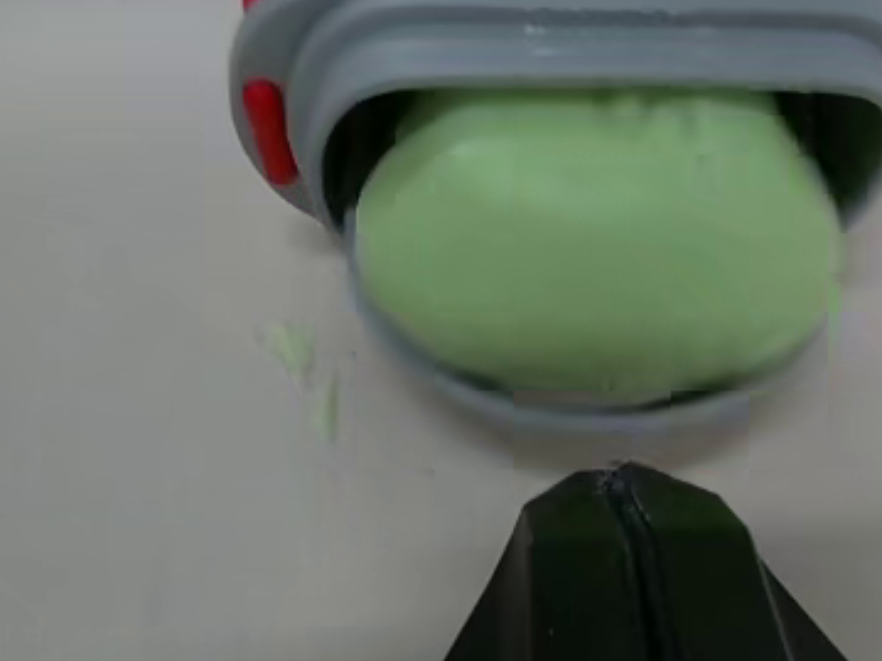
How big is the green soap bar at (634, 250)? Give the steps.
Physical size: about 5.1 cm
Endpoints: (355, 250), (843, 250)
Size in the image = 843 - 355 = 488 px
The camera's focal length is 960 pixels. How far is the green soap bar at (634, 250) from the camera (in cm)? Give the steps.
Distance from the camera = focal length * physical size / size in the image = 960 * 5.1 / 488 = 10.0 cm
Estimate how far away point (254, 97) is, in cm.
9.9
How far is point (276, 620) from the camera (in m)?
0.111
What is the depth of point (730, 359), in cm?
10.2
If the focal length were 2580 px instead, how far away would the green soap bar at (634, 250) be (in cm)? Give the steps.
Distance from the camera = focal length * physical size / size in the image = 2580 * 5.1 / 488 = 27.0 cm
